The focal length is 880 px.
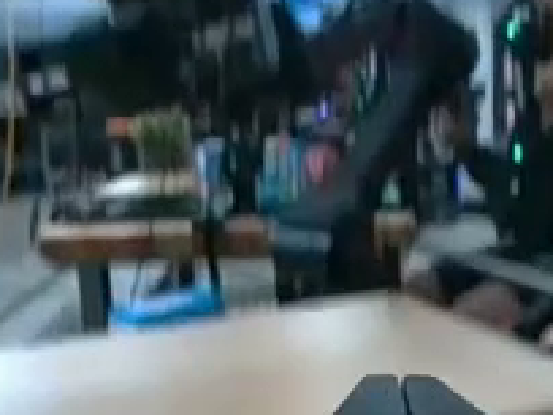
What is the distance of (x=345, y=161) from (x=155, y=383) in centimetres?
45.7

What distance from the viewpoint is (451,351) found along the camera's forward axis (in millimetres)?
404

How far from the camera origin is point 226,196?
6.445ft

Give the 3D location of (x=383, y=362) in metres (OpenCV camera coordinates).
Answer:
(0.049, 0.070, 0.395)

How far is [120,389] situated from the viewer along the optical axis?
0.376 metres

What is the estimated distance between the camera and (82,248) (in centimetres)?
183.5

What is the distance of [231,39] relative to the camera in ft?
1.839

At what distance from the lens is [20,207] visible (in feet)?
17.595

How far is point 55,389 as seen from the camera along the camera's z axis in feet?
1.249

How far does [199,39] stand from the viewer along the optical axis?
563 mm

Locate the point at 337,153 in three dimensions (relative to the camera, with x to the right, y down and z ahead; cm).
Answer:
(6.0, -5.1, 85.2)

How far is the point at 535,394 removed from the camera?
1.111ft

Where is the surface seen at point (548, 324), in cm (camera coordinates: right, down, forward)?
(24.0, 10.3, 75.6)
